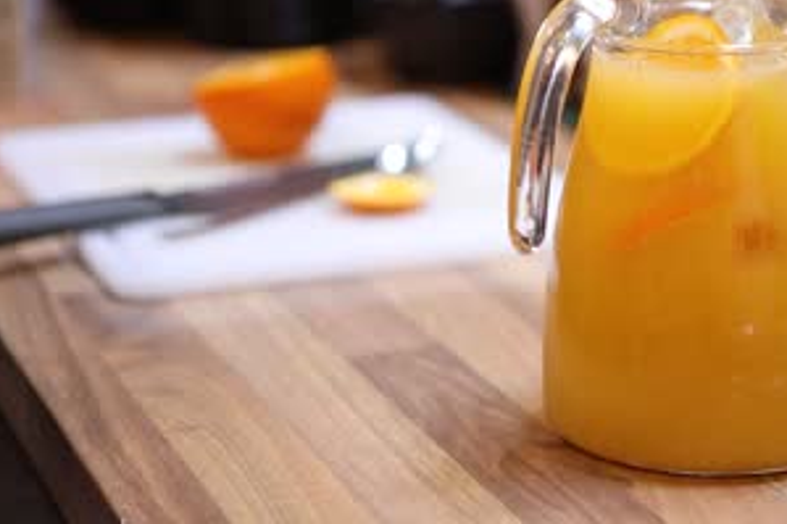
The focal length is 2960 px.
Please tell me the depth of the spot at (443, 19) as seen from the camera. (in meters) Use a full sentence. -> From the lens, the spot at (443, 19) is about 1.91 metres away.
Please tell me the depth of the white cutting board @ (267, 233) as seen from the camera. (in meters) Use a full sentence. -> From the lens, the white cutting board @ (267, 233) is about 1.50 metres away.
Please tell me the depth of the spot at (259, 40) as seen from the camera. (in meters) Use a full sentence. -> From the lens, the spot at (259, 40) is about 2.10 metres away.
